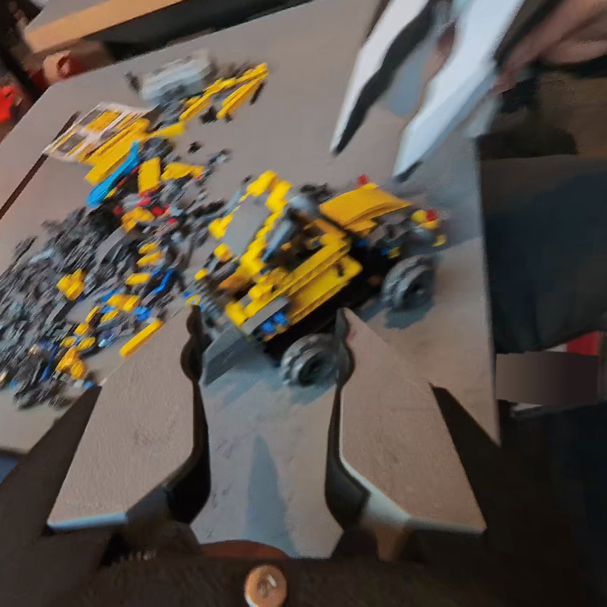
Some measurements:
- the vehicle seen at x=304, y=268/the spot at x=410, y=113 closer to camera: the vehicle seen at x=304, y=268
- which nearer the spot at x=255, y=10 or the spot at x=10, y=342: the spot at x=10, y=342
- camera distance difference the spot at x=163, y=340 vs the spot at x=125, y=387: 20mm
- lens-to-spot at x=299, y=180 distance: 357mm
- point-to-point distance the vehicle seen at x=304, y=268–the spot at x=125, y=387: 132mm
- lens-to-spot at x=22, y=362 distance: 286mm
- spatial distance the spot at x=299, y=180 to the spot at x=163, y=340: 285mm
